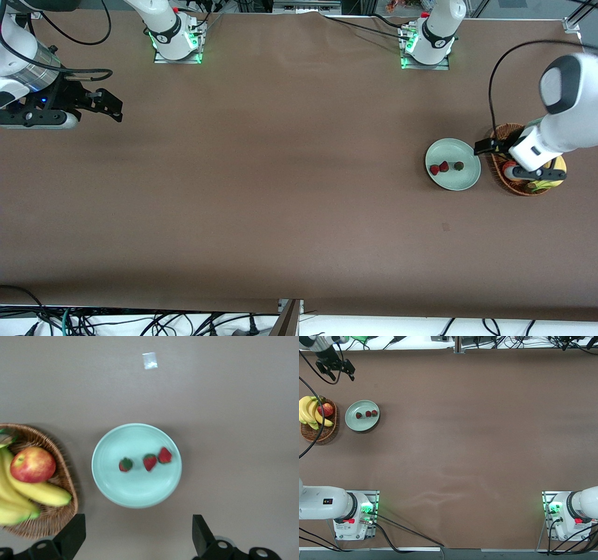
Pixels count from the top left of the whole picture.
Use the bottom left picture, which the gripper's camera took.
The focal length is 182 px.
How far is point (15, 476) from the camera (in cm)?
33.9
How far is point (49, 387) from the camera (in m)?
0.368
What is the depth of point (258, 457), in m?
0.432
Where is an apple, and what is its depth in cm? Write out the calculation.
Pixel: (33, 464)
Edges: (32, 446), (32, 483)
Span in the image = 483 - 446 = 37 px
Physical span ≈ 7.1 cm
Distance = focal length · physical span / span in the image = 182 · 7.1 / 37 = 34.9 cm
